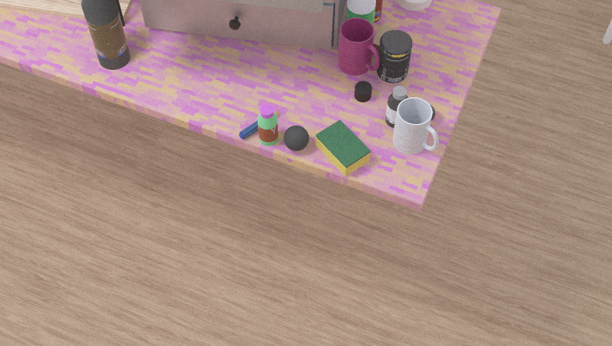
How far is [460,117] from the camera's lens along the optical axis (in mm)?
2716

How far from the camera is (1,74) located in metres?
2.819

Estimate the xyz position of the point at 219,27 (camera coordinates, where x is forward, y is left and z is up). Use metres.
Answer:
(1.933, 0.210, 0.353)

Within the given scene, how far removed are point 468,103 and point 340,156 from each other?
1.153 metres

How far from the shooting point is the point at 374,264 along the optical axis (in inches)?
94.74

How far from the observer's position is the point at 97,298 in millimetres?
2345

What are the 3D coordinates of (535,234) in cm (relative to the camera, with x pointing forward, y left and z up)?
(246.5, -70.6, -19.0)

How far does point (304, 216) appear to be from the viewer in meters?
2.499

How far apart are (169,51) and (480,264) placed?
1.128 meters

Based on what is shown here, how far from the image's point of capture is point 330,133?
175.9 centimetres

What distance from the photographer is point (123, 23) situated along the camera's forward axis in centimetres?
198.5

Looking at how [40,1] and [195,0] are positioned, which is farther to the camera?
[40,1]

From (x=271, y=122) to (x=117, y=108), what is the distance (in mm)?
1166

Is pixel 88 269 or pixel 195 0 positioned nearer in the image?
pixel 195 0

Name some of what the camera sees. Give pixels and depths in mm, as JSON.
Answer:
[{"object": "sponge", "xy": [343, 148], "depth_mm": 1738}, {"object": "cap", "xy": [363, 91], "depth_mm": 1838}]

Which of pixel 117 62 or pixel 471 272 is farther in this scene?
pixel 471 272

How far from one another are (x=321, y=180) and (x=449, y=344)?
2.161ft

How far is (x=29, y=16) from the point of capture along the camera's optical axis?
6.594 ft
